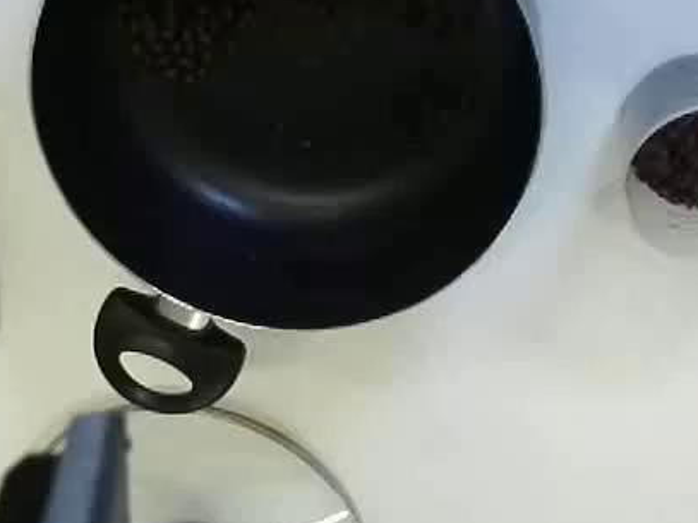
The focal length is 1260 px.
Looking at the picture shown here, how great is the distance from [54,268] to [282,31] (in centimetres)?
23.1

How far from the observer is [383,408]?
32.22 inches

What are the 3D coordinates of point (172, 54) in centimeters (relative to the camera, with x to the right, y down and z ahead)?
(-10.2, -11.8, 71.8)

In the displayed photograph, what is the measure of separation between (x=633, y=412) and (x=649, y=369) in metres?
0.034

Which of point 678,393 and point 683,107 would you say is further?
point 678,393

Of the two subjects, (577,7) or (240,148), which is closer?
(577,7)

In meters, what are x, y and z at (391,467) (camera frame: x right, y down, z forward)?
(0.028, 0.138, 0.843)

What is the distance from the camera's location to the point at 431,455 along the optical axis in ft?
2.725

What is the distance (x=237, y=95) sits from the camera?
0.729 metres

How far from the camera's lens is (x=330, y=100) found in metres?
0.725

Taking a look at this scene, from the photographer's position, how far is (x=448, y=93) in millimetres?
712

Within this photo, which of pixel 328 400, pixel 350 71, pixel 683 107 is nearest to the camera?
pixel 683 107

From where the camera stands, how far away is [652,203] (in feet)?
2.304

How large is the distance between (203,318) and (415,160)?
0.511 feet

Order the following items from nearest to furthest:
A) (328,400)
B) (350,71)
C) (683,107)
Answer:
(683,107) → (350,71) → (328,400)

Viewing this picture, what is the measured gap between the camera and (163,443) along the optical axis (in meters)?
0.858

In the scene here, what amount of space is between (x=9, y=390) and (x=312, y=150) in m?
0.299

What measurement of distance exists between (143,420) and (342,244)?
8.38 inches

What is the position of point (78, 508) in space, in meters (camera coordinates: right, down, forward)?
(-0.028, 0.026, 0.128)

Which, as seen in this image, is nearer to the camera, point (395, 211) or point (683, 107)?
point (683, 107)

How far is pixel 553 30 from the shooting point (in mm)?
676

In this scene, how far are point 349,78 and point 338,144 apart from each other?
42mm

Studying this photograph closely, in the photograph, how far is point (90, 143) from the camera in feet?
2.281
